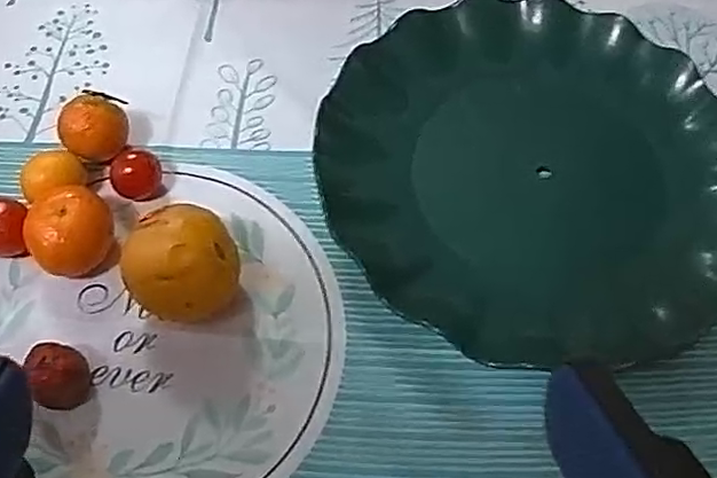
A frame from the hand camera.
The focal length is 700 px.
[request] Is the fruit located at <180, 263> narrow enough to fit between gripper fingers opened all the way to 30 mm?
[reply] No
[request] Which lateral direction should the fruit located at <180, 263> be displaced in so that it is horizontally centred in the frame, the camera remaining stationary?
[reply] Right
